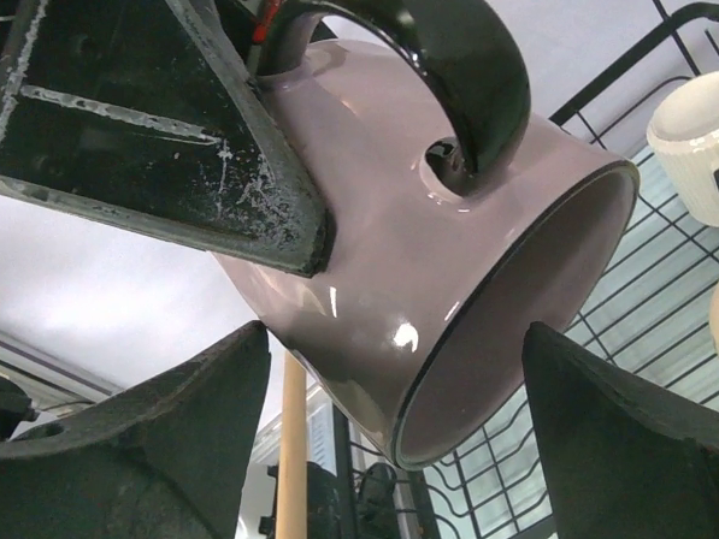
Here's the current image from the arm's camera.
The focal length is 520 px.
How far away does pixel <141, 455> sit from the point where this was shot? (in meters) Approx. 0.077 m
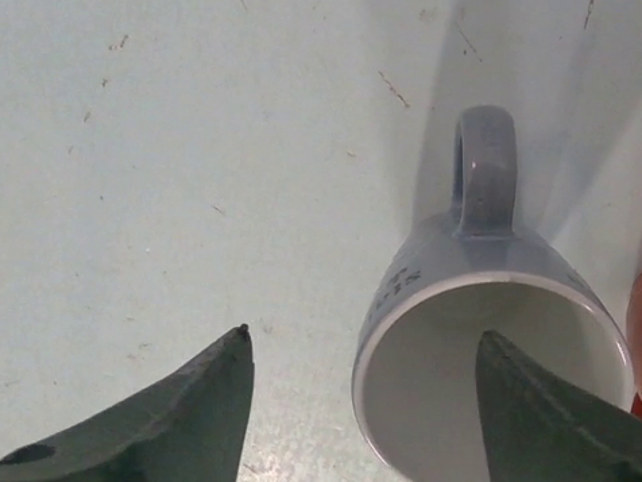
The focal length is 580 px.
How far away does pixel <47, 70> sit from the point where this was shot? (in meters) Approx. 0.216 m
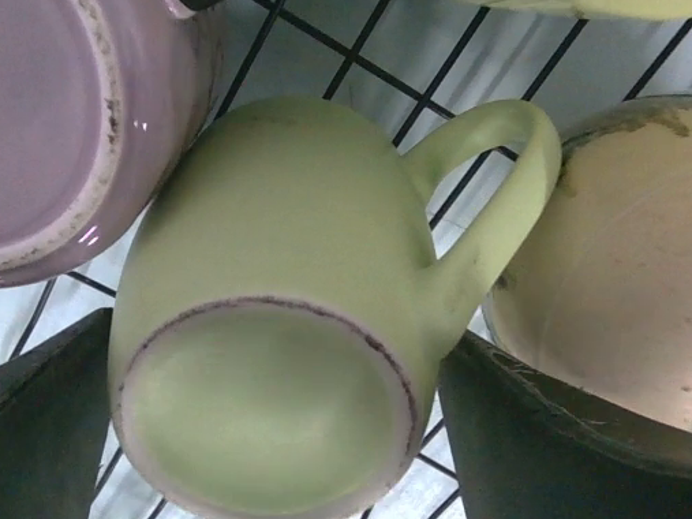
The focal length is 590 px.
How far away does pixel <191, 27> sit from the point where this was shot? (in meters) Approx. 0.106 m
